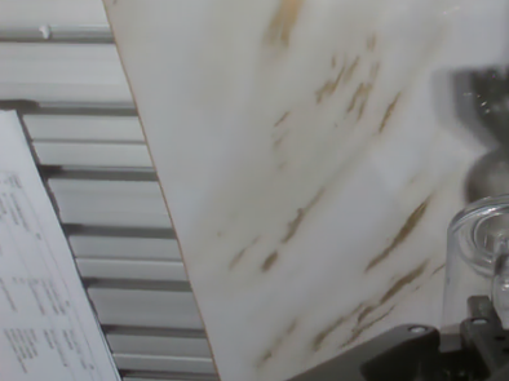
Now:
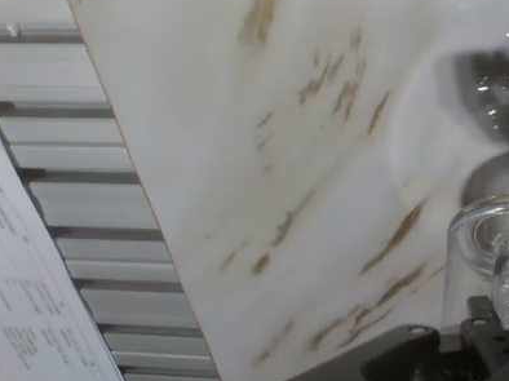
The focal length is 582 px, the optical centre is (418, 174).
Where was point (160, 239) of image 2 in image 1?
[173, 237]
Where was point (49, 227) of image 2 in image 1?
[63, 225]
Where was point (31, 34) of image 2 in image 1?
[63, 36]
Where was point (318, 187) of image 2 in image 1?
[329, 185]
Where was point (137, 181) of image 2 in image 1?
[155, 178]
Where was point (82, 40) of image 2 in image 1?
[113, 40]
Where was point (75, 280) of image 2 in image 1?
[83, 279]
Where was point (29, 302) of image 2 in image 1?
[34, 302]
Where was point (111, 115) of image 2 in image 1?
[135, 113]
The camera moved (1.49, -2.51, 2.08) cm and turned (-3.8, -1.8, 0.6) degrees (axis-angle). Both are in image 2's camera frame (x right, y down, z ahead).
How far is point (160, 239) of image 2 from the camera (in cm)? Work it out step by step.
In image 1: (173, 237)
Lens distortion: small
With the camera's turn undone = (173, 237) rotated by (3.8, 1.8, -0.6) degrees = (196, 200)
Disparity in y = 200 − 239 = -39 px
Pixels from centre = 200 − 174 = 26 px
Depth = (focal length × move down − pixels from centre × move ahead) ÷ disparity = (582 × (-2.51) − 26 × 2.08) ÷ (-39) = (-1460.82 − 54.08) ÷ (-39) = -1514.9 ÷ (-39) = 38.8 cm
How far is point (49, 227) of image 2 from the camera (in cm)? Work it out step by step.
In image 1: (63, 225)
Lens distortion: small
With the camera's turn undone = (63, 225) rotated by (3.8, 1.8, -0.6) degrees = (89, 189)
Disparity in x = 89 − 49 = 40 px
Pixels from centre = 89 − 418 = -329 px
Depth = (focal length × move right − pixels from centre × move ahead) ÷ disparity = (582 × 1.49 − (-329) × 2.08) ÷ 40 = (867.18 − (-684.32)) ÷ 40 = 1551.5 ÷ 40 = 38.8 cm
